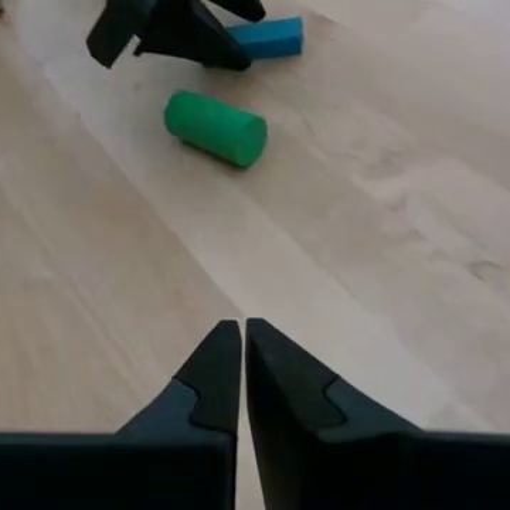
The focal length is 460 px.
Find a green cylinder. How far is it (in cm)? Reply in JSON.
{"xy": [224, 129], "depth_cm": 26.7}
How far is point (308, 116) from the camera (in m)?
0.29
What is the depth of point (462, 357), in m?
0.19
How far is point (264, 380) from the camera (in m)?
0.08
